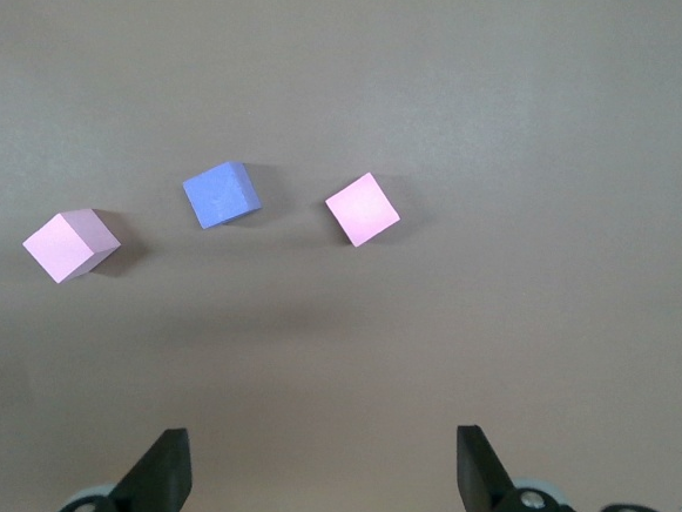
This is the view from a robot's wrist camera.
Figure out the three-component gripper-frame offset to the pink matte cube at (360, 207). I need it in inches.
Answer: That's 0.8 inches to the right, 3.4 inches up and 13.9 inches forward.
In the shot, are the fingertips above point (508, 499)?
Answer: Yes.
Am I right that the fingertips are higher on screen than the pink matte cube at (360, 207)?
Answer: No.
